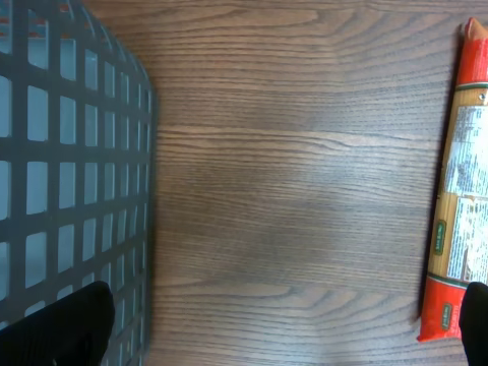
Is the grey basket at pixel <57, 106> at a distance of less than 10 centimeters from the tips of the gripper fingers? (Y/N)
N.

